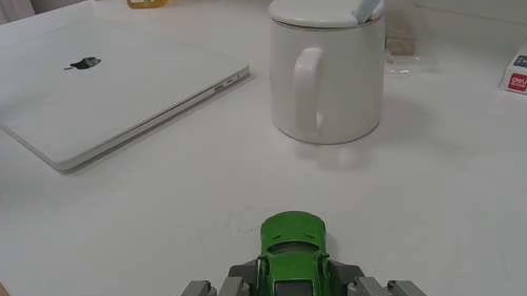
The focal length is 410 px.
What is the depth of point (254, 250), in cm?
23.6
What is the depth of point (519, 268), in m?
0.216
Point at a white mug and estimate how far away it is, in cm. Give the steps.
Location: (327, 63)
Endpoints: (270, 66), (383, 66)
Size in the image = 383 − 270 = 113 px
Actual size ≈ 8.2 cm
Depth = focal length × actual size / size in the image = 410 × 8.2 / 113 = 29.8 cm
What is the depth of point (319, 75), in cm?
26.2
